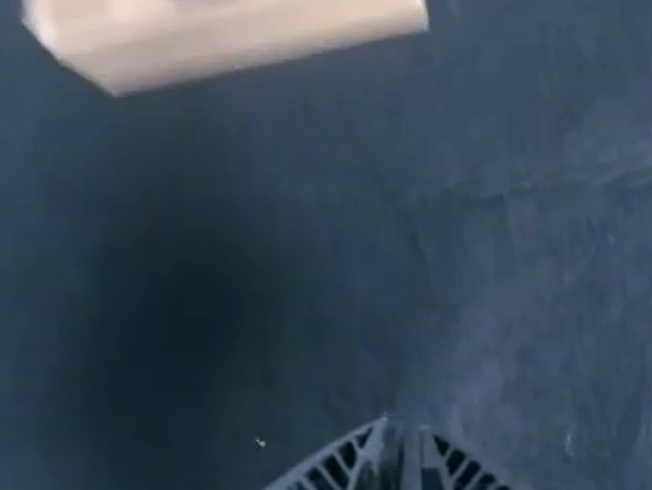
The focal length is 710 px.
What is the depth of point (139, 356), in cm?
32.2
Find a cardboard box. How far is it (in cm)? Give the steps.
Pixel: (227, 19)
Opposite edges: (30, 30), (424, 30)
Size in pixels = 424 − 30 = 394 px
Actual size ≈ 16.0 cm
Depth = focal length × actual size ÷ size in pixels = 710 × 16.0 ÷ 394 = 28.8 cm
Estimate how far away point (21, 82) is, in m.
0.35
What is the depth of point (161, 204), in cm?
32.8
